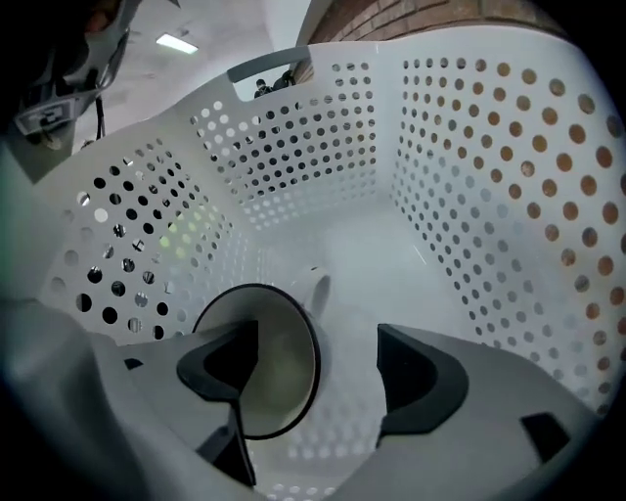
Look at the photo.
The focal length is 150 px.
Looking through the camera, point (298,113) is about 13.0 centimetres away.
